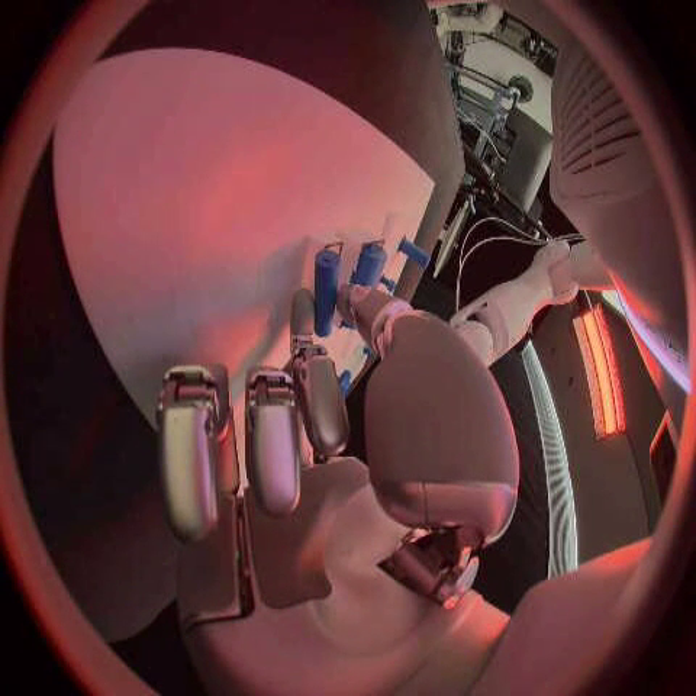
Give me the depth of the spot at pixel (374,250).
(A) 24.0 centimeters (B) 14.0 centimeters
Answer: (B) 14.0 centimeters
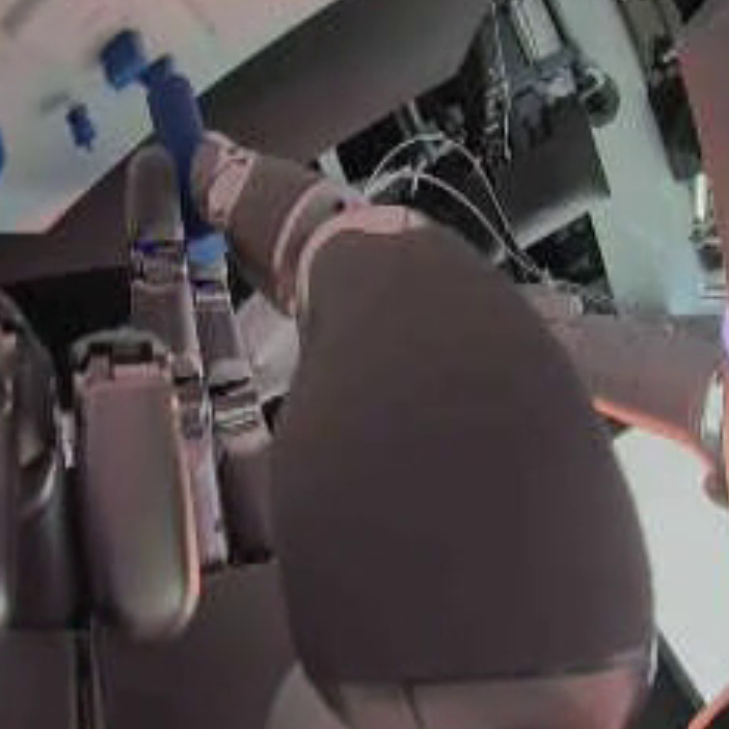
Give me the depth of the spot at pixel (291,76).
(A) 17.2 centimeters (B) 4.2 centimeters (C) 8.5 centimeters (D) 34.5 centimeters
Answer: (D) 34.5 centimeters
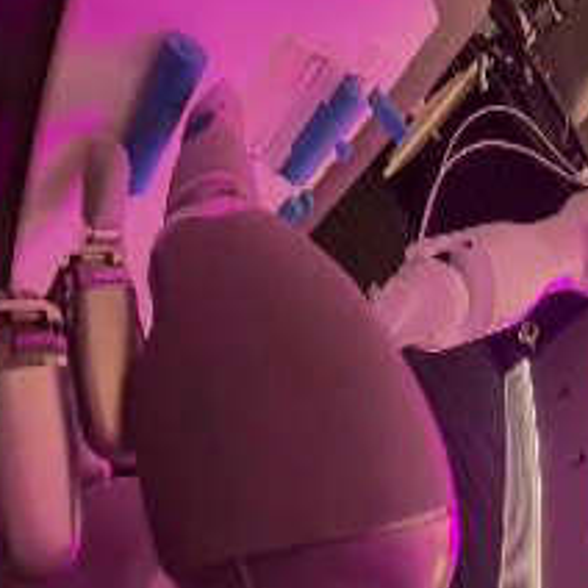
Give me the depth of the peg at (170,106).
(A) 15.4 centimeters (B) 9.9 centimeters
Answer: (B) 9.9 centimeters
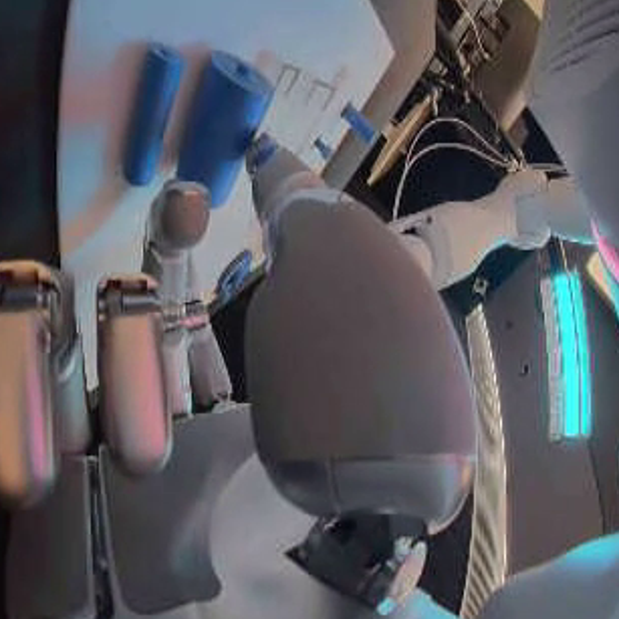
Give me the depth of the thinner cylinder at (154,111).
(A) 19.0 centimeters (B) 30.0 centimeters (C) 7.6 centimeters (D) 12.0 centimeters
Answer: (C) 7.6 centimeters
